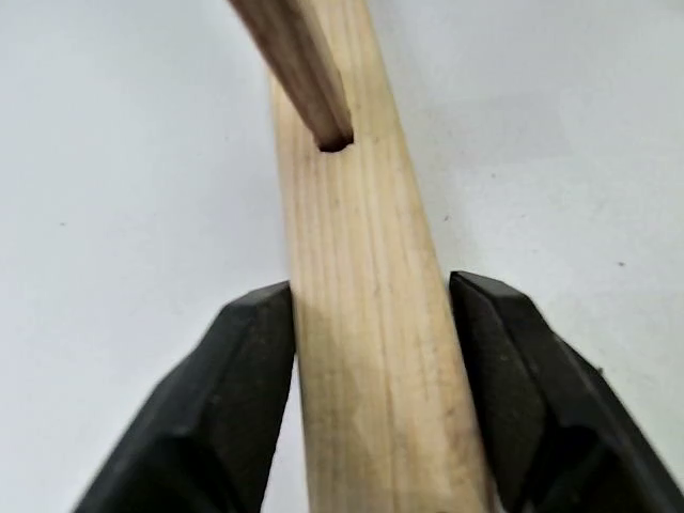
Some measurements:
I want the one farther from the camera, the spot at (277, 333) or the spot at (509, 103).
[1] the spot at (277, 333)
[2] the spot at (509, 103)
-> [2] the spot at (509, 103)
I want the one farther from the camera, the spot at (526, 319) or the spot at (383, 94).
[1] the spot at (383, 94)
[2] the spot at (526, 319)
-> [1] the spot at (383, 94)
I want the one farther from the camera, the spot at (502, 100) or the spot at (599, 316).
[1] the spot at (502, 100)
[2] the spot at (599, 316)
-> [1] the spot at (502, 100)
